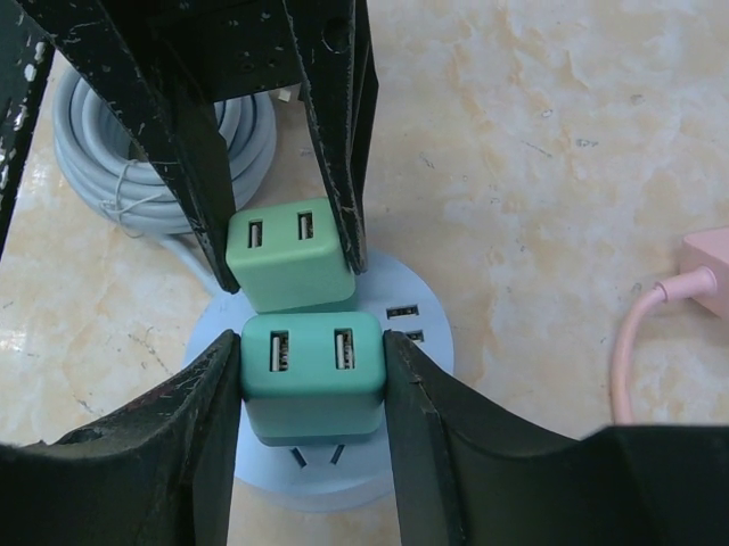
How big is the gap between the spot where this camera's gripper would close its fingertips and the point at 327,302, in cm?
3.5

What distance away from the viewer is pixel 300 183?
0.261m

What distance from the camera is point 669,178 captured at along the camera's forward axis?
254mm

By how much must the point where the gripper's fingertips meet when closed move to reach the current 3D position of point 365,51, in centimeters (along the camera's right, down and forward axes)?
(1.4, -9.7, 2.0)

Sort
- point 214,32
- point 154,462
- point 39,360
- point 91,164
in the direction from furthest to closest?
1. point 39,360
2. point 91,164
3. point 214,32
4. point 154,462

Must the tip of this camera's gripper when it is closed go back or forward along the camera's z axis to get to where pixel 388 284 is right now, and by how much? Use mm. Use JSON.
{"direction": "forward", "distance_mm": 61}

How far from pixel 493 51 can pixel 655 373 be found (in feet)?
0.610

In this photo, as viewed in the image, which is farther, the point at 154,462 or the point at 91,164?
the point at 91,164

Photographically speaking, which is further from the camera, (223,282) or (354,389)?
(223,282)

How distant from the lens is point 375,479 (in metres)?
0.179

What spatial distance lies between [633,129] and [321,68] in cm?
19.9

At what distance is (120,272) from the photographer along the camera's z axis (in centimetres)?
25.1

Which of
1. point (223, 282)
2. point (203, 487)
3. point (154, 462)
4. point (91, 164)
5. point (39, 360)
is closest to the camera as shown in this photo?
point (154, 462)

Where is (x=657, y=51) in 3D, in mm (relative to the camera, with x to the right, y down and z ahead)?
(158, -120, 275)

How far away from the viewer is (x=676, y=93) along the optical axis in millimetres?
268

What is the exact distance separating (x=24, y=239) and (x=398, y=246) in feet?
0.669

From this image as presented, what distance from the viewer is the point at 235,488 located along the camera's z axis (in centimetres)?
22.0

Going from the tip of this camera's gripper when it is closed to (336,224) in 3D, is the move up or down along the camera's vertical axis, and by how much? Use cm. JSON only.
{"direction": "up", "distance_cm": 3.8}

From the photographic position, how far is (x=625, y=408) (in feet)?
0.715

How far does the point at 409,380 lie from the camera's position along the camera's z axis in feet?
0.353

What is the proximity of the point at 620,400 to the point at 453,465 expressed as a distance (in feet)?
0.585

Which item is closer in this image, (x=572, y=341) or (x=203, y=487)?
(x=203, y=487)

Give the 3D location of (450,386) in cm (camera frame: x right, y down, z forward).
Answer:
(1.7, 2.3, 10.1)

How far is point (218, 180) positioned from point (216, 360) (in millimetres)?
85

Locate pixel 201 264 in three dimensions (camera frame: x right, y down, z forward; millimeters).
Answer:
(-85, -4, 250)

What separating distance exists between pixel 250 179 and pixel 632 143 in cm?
19.6

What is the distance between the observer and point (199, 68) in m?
0.169
